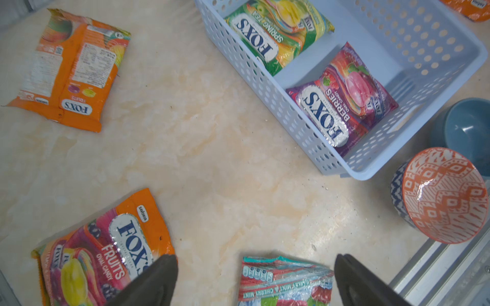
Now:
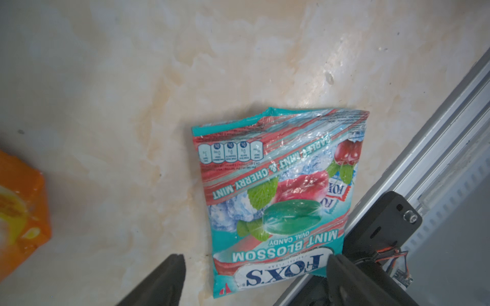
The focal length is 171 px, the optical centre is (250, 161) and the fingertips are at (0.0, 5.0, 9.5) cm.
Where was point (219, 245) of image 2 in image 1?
out of view
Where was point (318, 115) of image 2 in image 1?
[304, 266]
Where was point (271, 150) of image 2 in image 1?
[277, 279]
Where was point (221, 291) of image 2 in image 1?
out of view
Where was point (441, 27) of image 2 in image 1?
[378, 234]
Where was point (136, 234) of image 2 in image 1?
out of view
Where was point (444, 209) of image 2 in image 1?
out of view
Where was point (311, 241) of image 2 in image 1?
out of view
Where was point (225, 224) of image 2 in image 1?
out of view
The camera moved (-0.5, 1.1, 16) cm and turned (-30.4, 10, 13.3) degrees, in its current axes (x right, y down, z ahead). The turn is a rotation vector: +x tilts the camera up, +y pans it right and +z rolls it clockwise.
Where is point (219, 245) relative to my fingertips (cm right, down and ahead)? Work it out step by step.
In image 1: out of view, so can't triangulate
Depth ~ 13.3 cm
Right of the camera ~ -2.4 cm
Down from the camera ~ 6.2 cm
Offset = (right, down, depth) - fingertips = (-2.4, 6.2, 13.3) - (0.0, 5.0, 9.5) = (-2.4, 1.2, 3.8) cm
Between the fingers? no
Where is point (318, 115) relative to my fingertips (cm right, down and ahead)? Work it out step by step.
In image 1: (304, 266)
Lens distortion: small
Corrected for the turn = (304, 266) rotated by (30.4, -10, -13.3) degrees = (276, 154)
Shift in x = 276 - 318 = -42 px
Pixels from centre = 276 - 250 = 26 px
Depth = (focal length * move right - pixels from centre * move ahead) / shift = (171 * (-0.5) - 26 * 16) / (-42) = (-85.5 - 416) / (-42) = -501.5 / (-42) = 11.9 cm
Right of the camera ~ 4.7 cm
Down from the camera ~ -3.0 cm
Offset = (right, down, depth) - fingertips = (4.7, -3.0, 11.9) - (0.0, 5.0, 9.5) = (4.7, -8.0, 2.4) cm
Between the fingers? no
